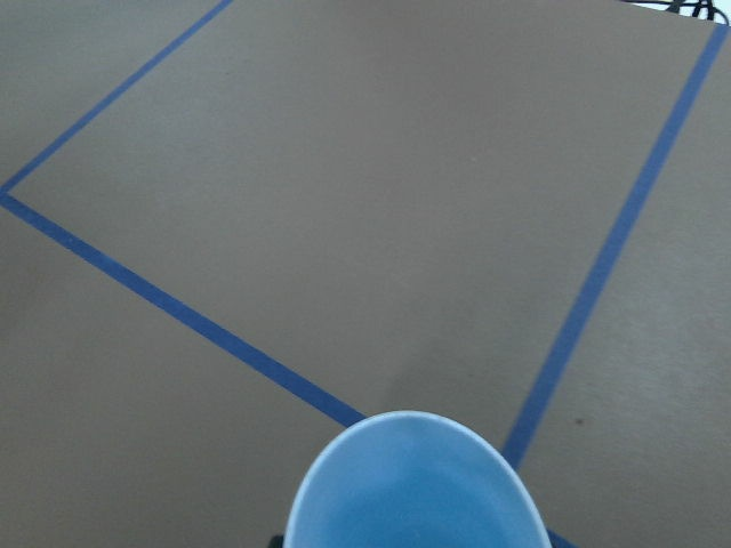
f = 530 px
closest to cam between the point at (305, 121) and the point at (519, 351)?
A) the point at (305, 121)
B) the point at (519, 351)
-> B) the point at (519, 351)
What's the depth of the point at (400, 49) in this frame?
A) 21.9 centimetres
B) 41.4 centimetres
-> B) 41.4 centimetres
Find the depth of the point at (67, 461).
A) 56.3 centimetres
B) 27.0 centimetres
-> B) 27.0 centimetres
how far away is the point at (143, 356) from the camera in this shot
A) 29.7 centimetres
B) 19.1 centimetres
C) 46.1 centimetres
-> A) 29.7 centimetres
Is it the case that the point at (562, 324) is closer to the camera than the point at (363, 130)?
A) No
B) Yes
-> B) Yes
what's the real distance the point at (519, 351) to the point at (305, 121)
A) 22.4 centimetres
B) 11.3 centimetres
-> A) 22.4 centimetres
